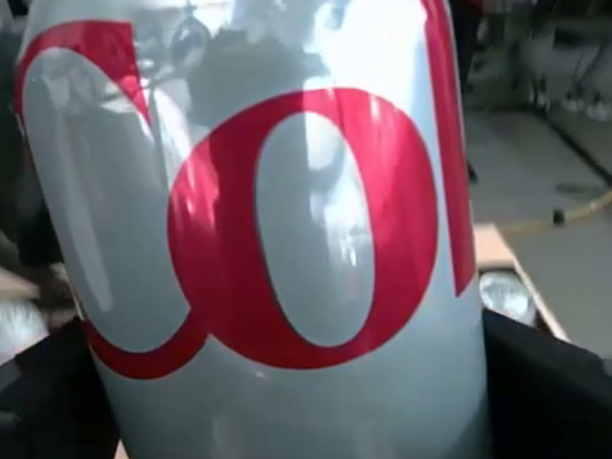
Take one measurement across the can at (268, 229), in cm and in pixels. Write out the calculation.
Physical size ≈ 6.2 cm
Endpoints: (61, 248), (469, 211)
Size in pixels = √((469 − 61)² + (248 − 211)²) = 410 px
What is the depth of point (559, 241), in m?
2.090
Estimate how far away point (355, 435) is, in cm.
7.0
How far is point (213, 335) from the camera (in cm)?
6.8
